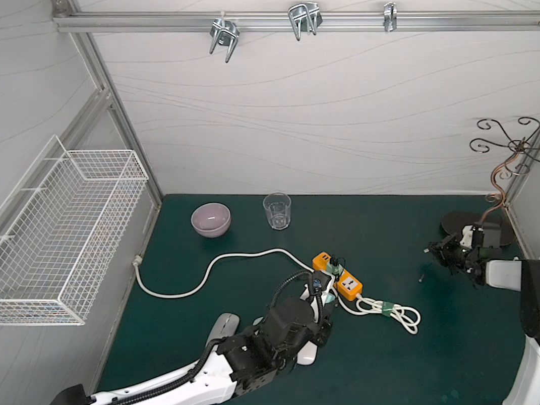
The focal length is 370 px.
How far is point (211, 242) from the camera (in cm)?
112.1
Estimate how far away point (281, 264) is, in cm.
108.0
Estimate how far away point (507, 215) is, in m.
1.206
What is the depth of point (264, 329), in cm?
58.9
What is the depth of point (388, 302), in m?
0.964
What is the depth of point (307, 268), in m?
1.047
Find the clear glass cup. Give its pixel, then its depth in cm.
(277, 206), 115.9 cm
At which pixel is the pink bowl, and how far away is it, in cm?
(211, 220), 113.0 cm
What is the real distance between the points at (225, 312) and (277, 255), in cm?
22.4
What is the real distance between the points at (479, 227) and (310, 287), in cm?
47.0
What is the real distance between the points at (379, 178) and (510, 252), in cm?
46.0
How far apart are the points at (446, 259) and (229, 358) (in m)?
0.621
